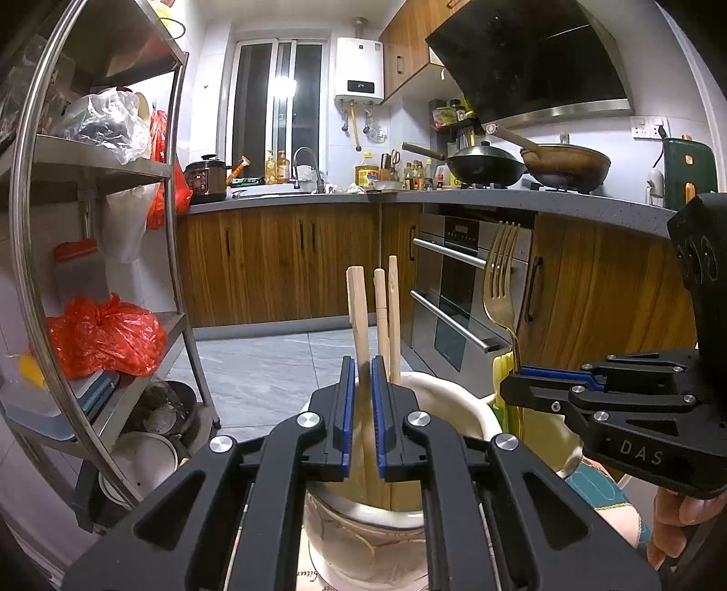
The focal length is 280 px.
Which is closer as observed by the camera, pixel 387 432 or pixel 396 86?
pixel 387 432

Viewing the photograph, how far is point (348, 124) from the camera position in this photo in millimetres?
1779

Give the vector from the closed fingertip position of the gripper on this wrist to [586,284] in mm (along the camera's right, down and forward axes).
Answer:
(424, -61, 267)

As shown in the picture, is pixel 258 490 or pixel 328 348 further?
pixel 328 348

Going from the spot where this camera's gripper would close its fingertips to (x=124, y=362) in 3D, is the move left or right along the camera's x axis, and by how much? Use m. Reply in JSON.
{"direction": "left", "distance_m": 0.439}

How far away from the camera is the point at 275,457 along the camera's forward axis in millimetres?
62

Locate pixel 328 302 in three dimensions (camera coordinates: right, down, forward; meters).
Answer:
(-0.182, 0.023, 1.607)

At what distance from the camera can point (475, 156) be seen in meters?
0.911

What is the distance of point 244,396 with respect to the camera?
107.2cm

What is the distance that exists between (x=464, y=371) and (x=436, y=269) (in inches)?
14.58

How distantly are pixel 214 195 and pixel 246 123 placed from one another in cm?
83.1

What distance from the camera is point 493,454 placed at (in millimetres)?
62

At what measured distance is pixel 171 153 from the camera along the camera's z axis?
56.8 cm

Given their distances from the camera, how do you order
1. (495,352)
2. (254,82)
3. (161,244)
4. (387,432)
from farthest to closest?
1. (254,82)
2. (161,244)
3. (495,352)
4. (387,432)

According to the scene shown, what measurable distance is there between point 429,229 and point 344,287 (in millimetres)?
721

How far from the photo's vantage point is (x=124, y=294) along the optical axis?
807 mm

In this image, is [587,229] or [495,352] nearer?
[587,229]

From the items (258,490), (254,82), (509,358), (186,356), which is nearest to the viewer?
(258,490)

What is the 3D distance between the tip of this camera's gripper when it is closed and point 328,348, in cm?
138.0

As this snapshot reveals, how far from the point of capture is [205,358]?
1.325 meters

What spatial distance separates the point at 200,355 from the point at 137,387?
1053 millimetres

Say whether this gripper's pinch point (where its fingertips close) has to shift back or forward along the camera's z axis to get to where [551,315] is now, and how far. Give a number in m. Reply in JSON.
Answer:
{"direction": "forward", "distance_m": 0.362}

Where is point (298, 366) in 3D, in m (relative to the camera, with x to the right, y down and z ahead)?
(-0.296, 0.329, 1.309)

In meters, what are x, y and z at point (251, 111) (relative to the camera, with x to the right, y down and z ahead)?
(-0.834, -1.436, 1.685)

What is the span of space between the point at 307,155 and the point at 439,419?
6.833 ft

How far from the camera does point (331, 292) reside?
1.594 m

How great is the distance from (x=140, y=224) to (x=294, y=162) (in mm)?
1323
